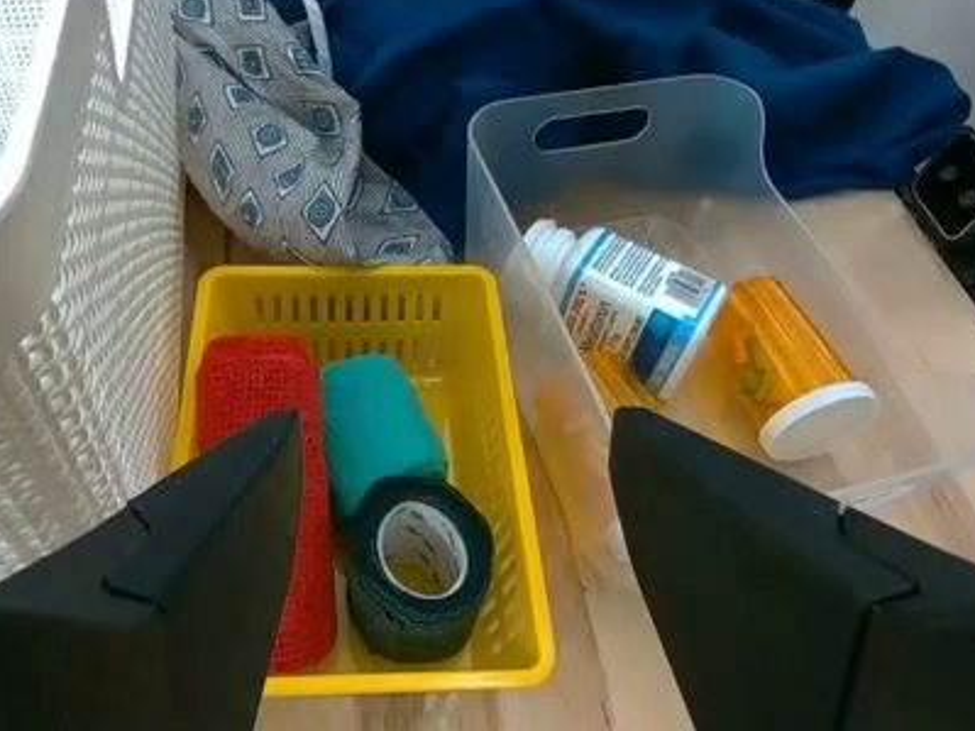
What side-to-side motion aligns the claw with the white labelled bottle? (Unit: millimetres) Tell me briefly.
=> 89 millimeters right, more or less.
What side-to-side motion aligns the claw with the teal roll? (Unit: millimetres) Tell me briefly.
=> 13 millimeters left, more or less.
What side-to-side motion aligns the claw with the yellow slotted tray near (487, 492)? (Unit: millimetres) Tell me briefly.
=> 24 millimeters right, more or less.
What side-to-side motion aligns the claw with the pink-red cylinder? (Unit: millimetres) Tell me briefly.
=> 34 millimeters left, more or less.
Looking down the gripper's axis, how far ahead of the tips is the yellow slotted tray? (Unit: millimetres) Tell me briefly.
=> Roughly 144 millimeters.
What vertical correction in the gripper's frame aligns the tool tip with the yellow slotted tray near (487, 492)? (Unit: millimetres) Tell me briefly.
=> It's 104 millimeters down in the gripper's frame.
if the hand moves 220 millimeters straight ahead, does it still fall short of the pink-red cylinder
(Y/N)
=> N.
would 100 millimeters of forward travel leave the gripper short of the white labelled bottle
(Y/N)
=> Y.
